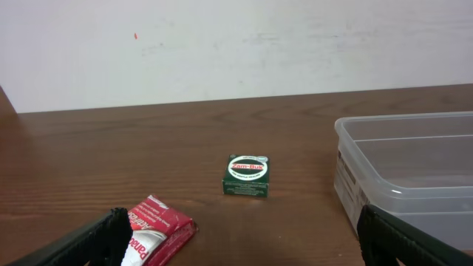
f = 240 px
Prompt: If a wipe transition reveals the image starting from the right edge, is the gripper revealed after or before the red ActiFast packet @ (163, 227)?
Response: before

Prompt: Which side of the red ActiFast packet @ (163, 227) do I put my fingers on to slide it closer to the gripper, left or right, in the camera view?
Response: left

